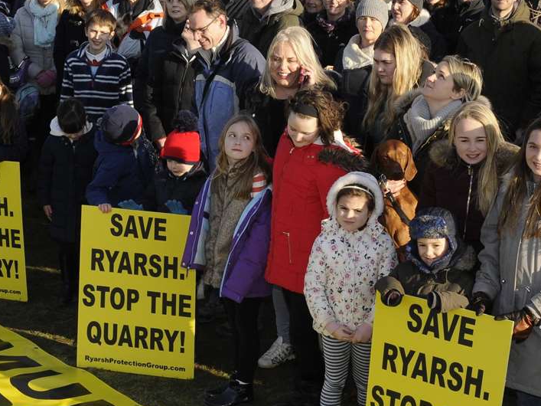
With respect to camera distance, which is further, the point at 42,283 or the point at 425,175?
the point at 42,283

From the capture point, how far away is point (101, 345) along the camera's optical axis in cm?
774

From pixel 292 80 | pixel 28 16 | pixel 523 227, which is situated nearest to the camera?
pixel 523 227

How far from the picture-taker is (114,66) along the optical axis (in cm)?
880

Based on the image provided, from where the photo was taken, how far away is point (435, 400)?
5.85 meters

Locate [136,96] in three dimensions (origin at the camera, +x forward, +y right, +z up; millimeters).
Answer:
(9203, -1084, 864)

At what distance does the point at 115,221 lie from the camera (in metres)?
7.58

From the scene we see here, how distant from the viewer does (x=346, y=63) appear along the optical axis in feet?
25.4

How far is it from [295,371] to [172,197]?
1458mm

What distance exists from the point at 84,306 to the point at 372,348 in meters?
2.48

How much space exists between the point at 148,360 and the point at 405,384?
227cm

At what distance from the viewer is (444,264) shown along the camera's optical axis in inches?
233

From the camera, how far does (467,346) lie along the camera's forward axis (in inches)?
224

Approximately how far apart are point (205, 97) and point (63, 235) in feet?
5.16

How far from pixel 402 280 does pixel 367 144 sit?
1474 mm

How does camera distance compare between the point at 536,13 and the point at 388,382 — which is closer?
the point at 388,382

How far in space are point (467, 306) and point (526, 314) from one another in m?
0.30

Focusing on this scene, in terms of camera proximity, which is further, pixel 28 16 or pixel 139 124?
pixel 28 16

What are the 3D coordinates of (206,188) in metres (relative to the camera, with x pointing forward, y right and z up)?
(7.23, -0.40, 0.09)

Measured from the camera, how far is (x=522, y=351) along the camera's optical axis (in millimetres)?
5844

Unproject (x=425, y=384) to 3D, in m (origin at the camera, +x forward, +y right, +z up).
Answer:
(5.87, 0.79, -0.93)

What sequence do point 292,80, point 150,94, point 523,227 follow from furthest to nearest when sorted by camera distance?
point 150,94 > point 292,80 > point 523,227

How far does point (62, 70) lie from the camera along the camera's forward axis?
10206 millimetres
